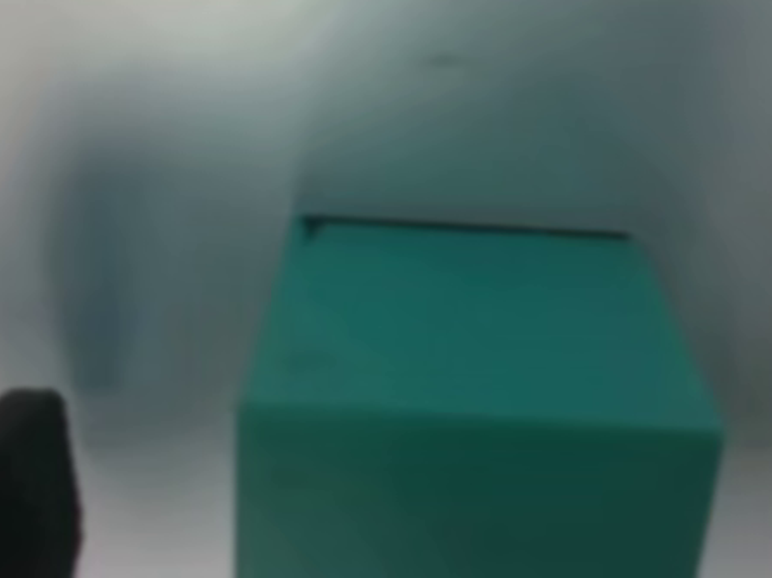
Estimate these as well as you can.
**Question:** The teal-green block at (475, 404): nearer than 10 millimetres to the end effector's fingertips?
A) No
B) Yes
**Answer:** A) No

